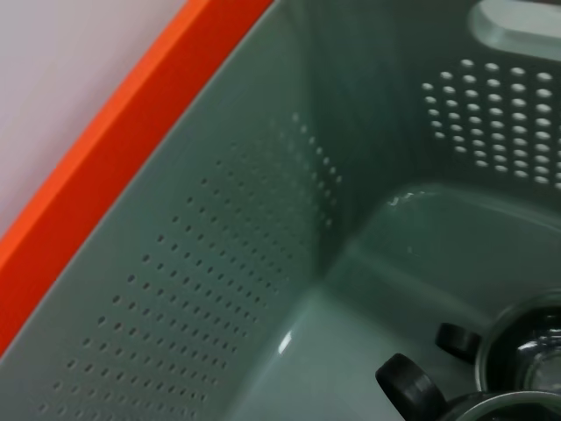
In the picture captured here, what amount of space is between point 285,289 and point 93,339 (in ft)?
0.405

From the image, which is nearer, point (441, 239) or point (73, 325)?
point (73, 325)

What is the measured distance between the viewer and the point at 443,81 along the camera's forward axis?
9.45 inches

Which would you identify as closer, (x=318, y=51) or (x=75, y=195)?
(x=75, y=195)

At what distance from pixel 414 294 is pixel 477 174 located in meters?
0.076

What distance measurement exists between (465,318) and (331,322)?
76 mm

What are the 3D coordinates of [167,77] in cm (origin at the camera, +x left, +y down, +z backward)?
(3.8, -4.9, -19.2)

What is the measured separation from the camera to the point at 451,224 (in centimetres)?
31.6

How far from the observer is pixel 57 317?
0.204m

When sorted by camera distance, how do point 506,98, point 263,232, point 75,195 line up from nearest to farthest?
point 75,195, point 506,98, point 263,232

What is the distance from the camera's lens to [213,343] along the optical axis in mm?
287

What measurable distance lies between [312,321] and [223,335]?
63mm

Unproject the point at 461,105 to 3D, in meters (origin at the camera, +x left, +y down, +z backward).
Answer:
(-0.087, -0.050, -0.250)

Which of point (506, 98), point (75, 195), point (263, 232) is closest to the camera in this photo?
point (75, 195)

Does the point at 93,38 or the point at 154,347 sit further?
the point at 154,347

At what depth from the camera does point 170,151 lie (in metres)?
0.207

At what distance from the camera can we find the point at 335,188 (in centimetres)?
30.0

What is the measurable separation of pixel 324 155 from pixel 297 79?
54 mm

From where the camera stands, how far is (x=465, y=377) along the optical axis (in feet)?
0.919

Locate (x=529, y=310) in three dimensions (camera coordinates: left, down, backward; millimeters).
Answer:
(-119, 45, -251)

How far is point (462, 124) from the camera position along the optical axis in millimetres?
264

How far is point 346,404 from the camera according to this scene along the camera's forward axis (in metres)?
0.300

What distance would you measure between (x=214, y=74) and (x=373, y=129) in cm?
10.8
